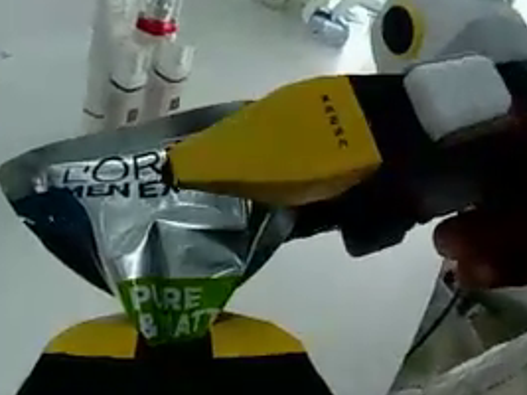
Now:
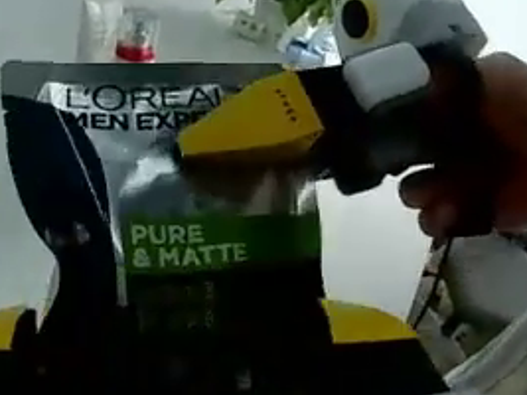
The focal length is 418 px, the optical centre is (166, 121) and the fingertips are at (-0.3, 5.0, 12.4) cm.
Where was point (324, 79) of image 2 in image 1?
[382, 94]
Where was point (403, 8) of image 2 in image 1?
[458, 24]
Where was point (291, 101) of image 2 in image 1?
[340, 118]
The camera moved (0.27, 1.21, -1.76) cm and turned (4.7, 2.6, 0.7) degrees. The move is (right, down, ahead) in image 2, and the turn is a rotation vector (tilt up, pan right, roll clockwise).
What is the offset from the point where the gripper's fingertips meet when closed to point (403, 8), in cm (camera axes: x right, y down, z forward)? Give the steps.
In image 1: (458, 24)
Lens distortion: too large to triangulate
Depth ≈ 16.9 cm
Right of the camera ≈ 11.2 cm
Down from the camera ≈ -5.3 cm
From the fingertips = (right, down, depth) − fingertips = (11.2, -5.3, 16.9) − (-0.3, 5.0, 12.4) = (11.5, -10.3, 4.5) cm
Is that point where the fingertips would close? no
